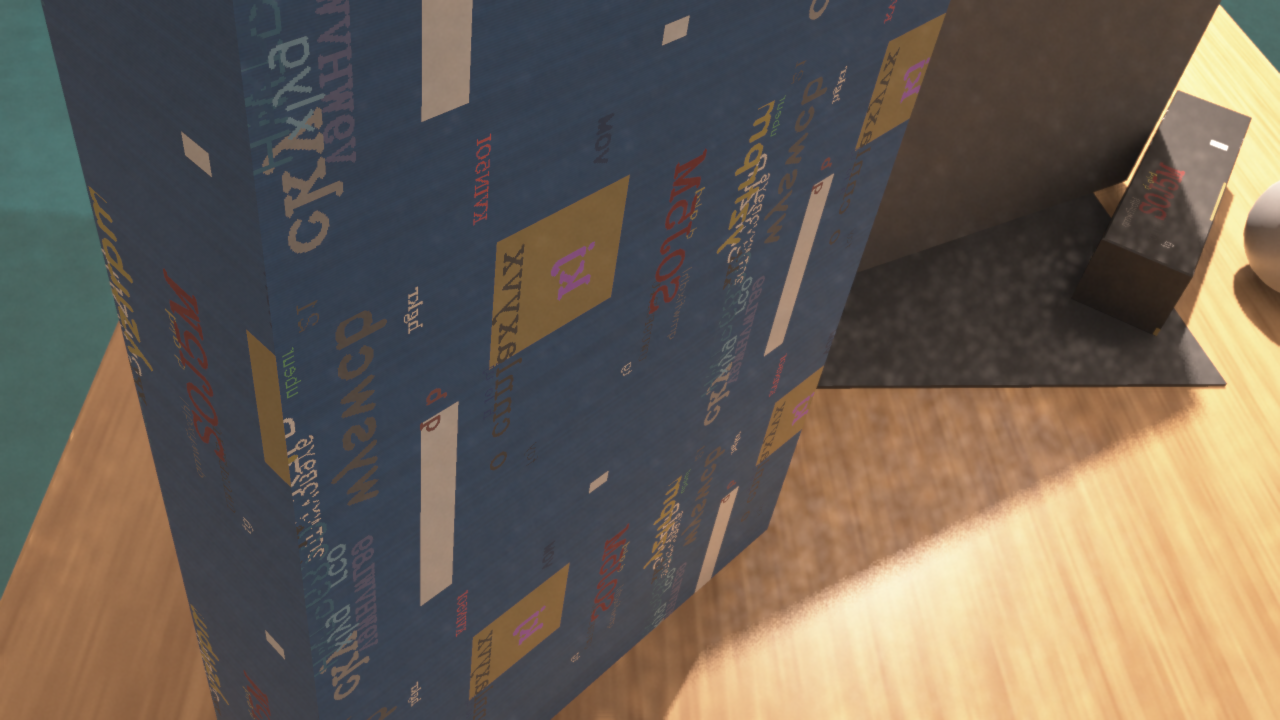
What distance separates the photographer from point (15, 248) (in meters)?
1.76

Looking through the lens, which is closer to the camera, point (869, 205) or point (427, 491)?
point (427, 491)

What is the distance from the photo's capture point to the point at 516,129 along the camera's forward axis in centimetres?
18.4

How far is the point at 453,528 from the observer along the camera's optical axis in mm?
244

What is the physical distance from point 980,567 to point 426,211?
32.3 centimetres

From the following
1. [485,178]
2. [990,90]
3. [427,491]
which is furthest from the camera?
[990,90]

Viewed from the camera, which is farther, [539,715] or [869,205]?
[539,715]

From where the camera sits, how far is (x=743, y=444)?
0.36 metres

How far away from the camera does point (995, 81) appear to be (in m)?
0.51

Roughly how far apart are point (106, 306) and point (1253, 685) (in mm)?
1654

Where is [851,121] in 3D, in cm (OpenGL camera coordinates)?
(5.2, 5.9, -28.2)

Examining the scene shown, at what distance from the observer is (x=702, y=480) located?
348 millimetres

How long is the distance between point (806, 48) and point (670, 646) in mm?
225

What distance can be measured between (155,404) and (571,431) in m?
0.09

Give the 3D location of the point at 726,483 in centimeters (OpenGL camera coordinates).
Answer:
(2.8, -4.0, -36.7)

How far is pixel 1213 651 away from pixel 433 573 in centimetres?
31.8

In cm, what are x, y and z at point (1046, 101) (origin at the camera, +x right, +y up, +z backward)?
(19.7, 12.5, -54.9)

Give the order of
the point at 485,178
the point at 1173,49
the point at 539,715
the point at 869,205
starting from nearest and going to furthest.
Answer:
the point at 485,178 < the point at 869,205 < the point at 539,715 < the point at 1173,49

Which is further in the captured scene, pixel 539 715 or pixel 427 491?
pixel 539 715

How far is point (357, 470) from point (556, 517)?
85 mm

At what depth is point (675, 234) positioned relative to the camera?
0.24 metres

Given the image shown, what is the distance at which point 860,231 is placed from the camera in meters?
0.33

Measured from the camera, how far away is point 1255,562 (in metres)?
0.46
